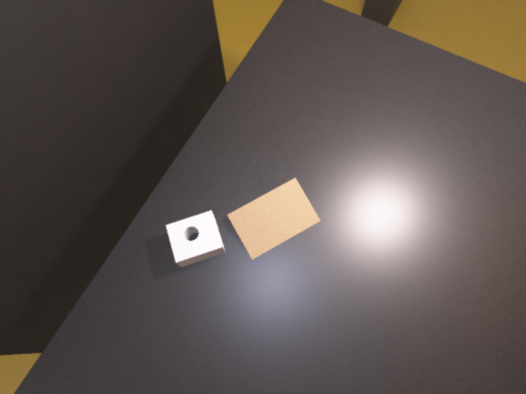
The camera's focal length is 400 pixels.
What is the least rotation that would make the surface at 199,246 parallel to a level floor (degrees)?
0

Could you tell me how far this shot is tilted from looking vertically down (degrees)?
20

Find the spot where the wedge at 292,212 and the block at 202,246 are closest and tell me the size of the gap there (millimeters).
26

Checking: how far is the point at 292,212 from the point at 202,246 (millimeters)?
187

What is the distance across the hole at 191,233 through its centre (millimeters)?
28

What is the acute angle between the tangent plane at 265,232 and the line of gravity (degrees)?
79

